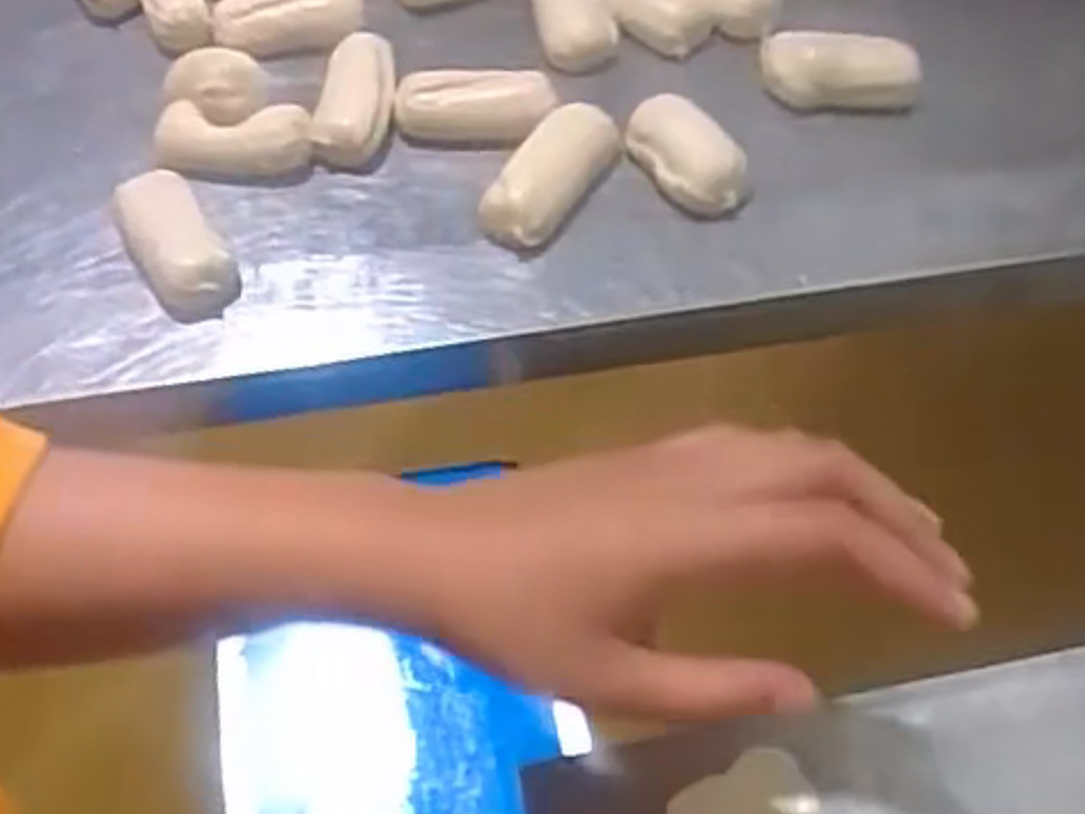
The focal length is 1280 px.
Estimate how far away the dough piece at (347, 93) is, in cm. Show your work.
Edge pixels: (364, 31), (344, 170)
Physical span: about 8.4 cm
Apparent span = sqrt((364 - 344)^2 + (170 - 31)^2) = 140 px
Distance = focal length * physical span / apparent span = 1280 * 8.4 / 140 = 76.8 cm
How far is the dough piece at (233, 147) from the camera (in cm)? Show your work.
Edge pixels: (152, 140), (312, 144)
Physical span: about 9.5 cm
Apparent span = sqrt((312 - 152)^2 + (144 - 140)^2) = 160 px
Distance = focal length * physical span / apparent span = 1280 * 9.5 / 160 = 76.0 cm
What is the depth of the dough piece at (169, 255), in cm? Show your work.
Edge pixels: (132, 177), (219, 316)
Physical span: about 9.2 cm
Apparent span = sqrt((219 - 132)^2 + (316 - 177)^2) = 164 px
Distance = focal length * physical span / apparent span = 1280 * 9.2 / 164 = 71.8 cm
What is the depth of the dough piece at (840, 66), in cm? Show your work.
Edge pixels: (760, 70), (922, 70)
Physical span: about 9.5 cm
Apparent span = 922 - 760 = 162 px
Distance = focal length * physical span / apparent span = 1280 * 9.5 / 162 = 75.1 cm
